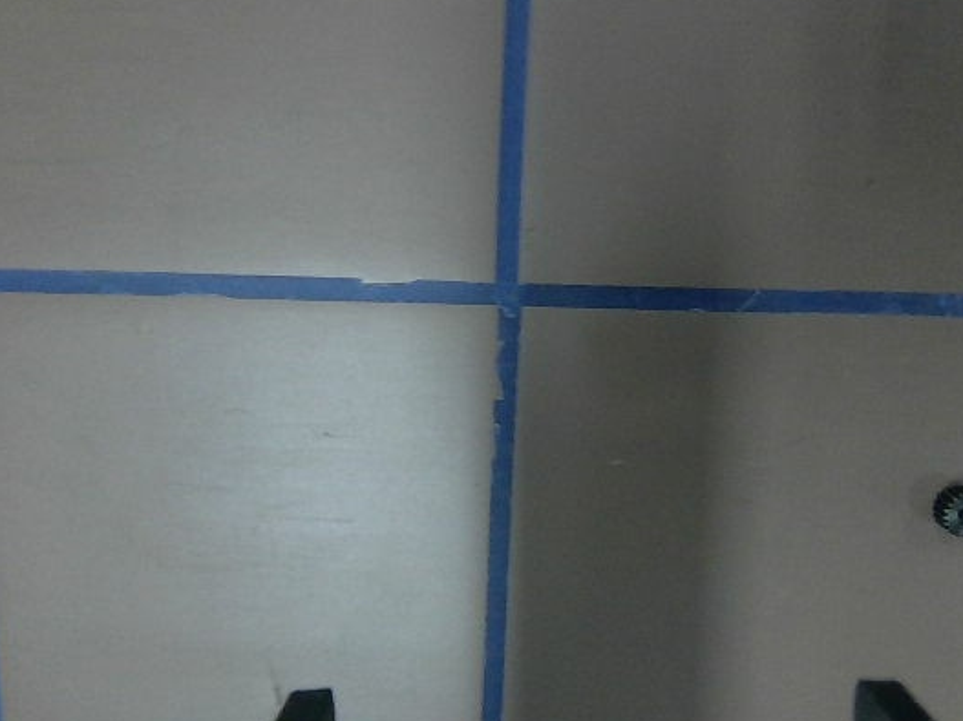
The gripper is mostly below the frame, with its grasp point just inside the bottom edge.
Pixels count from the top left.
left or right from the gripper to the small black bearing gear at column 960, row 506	right
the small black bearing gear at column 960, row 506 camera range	377 mm
